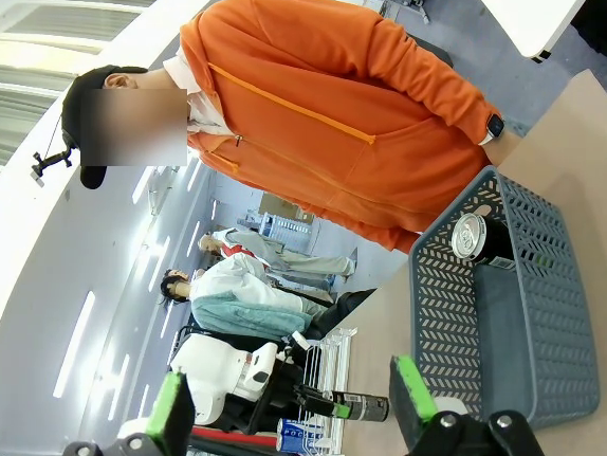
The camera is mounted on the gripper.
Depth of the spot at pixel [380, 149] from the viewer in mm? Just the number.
655
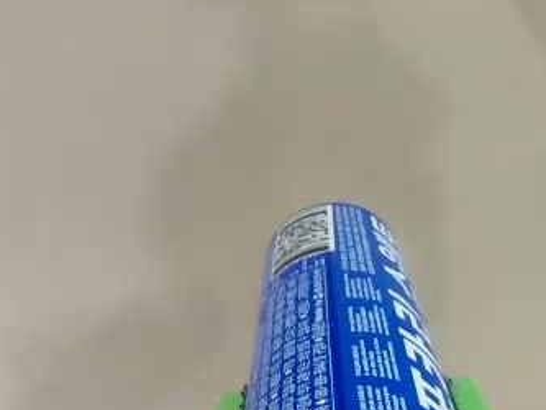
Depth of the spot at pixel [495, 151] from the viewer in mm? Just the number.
295
